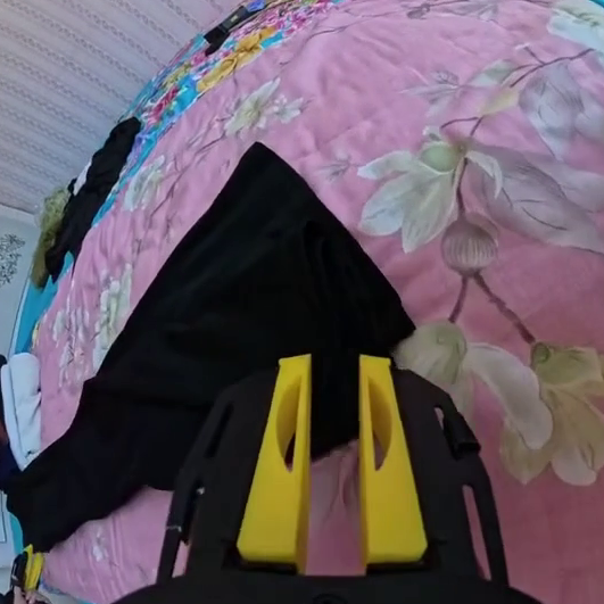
Q: Tell me the distance from the viewpoint to the surface at [313, 106]. [centimeters]
A: 34.5 centimeters
Q: Depth-wise, how much farther is the surface at [449, 193] than the surface at [423, 370]? [centimeters]
A: 2.5 centimeters
Q: Could you estimate how far the surface at [127, 503] is from the camera? [centimeters]
A: 30.7 centimeters
Q: Quick one: depth of the surface at [363, 263]? [centimeters]
A: 21.1 centimeters
Q: please estimate depth for the surface at [74, 248]
[centimeters]
A: 86.6 centimeters
Q: In the actual world, the surface at [363, 263] is how far from the surface at [127, 503]? [centimeters]
A: 37.9 centimeters
Q: Report the point-to-point distance between the surface at [74, 248] and the surface at [313, 106]. [centimeters]
A: 88.5 centimeters
